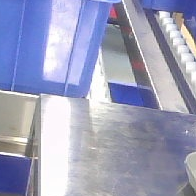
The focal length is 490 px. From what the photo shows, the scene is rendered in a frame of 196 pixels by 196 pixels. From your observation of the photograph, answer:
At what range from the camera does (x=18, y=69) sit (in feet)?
1.966

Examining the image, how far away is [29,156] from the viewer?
2.122 feet

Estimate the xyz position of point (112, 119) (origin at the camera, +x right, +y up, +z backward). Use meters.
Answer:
(0.017, -0.025, -0.565)

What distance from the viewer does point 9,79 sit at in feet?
1.991

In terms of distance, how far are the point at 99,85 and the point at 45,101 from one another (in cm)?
15.8

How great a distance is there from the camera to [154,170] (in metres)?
0.475

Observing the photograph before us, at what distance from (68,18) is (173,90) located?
0.691 feet

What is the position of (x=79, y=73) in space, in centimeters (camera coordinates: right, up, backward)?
(-2.3, 3.1, -61.4)

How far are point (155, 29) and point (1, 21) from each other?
0.490 m

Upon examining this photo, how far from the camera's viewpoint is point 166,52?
91.2 centimetres

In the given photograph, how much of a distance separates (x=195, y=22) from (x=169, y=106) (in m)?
0.332

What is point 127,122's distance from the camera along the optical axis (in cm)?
56.5

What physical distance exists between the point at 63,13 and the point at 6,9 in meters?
0.065

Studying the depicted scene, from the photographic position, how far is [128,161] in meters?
0.480

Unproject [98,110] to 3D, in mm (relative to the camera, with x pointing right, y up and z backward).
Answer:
(0, -15, -580)

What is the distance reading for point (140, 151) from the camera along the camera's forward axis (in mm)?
506

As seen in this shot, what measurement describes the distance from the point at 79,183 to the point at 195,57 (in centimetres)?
53.4

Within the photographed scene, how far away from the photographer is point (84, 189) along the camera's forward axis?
0.416 meters
